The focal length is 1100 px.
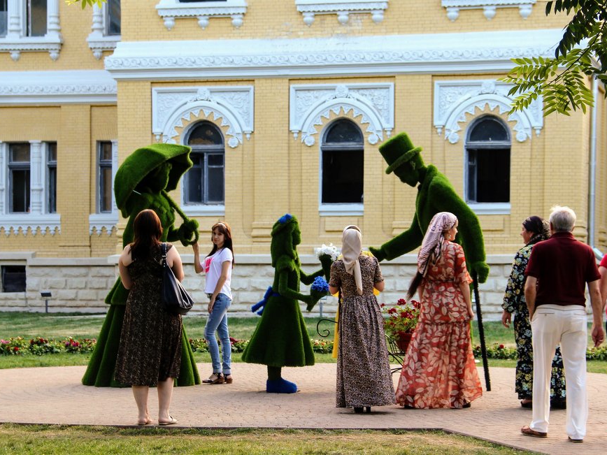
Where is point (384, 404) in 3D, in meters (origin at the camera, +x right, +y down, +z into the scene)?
(0.73, 1.60, 10.00)

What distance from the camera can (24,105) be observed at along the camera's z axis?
86.2 feet

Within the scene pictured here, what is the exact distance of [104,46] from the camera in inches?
1013

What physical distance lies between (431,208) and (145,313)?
12.2 ft

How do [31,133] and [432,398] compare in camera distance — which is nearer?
[432,398]

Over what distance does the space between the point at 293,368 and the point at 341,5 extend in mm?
10434

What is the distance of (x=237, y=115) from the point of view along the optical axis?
75.4ft

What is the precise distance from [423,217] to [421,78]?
437 inches

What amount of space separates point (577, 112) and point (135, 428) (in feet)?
48.0

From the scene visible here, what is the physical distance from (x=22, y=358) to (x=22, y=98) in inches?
474

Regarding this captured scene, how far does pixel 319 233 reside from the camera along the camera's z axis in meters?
22.8

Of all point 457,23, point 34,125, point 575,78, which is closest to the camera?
point 575,78

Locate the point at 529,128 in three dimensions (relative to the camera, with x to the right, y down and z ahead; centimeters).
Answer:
(449, -196, 2195)

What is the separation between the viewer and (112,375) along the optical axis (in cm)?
1186

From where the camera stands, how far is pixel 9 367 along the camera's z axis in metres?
14.5

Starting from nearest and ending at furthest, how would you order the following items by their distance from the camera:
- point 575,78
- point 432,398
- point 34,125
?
point 575,78 < point 432,398 < point 34,125

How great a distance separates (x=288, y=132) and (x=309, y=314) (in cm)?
379

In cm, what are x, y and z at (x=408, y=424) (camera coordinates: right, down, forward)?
(88, 166, 927)

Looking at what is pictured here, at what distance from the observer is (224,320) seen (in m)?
12.7

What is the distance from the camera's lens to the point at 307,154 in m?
22.9

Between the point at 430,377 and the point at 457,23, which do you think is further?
the point at 457,23

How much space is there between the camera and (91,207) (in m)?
26.4
